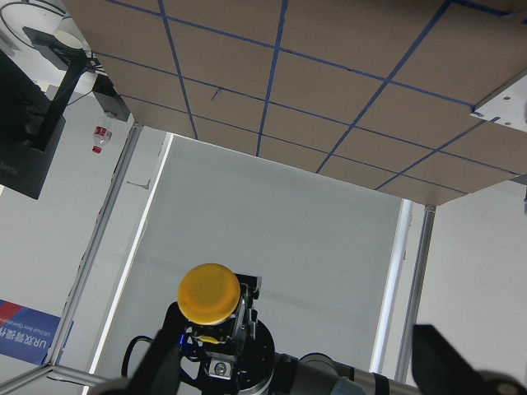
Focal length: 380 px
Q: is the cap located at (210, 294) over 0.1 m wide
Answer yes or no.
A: no
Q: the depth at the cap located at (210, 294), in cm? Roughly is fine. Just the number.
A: 32
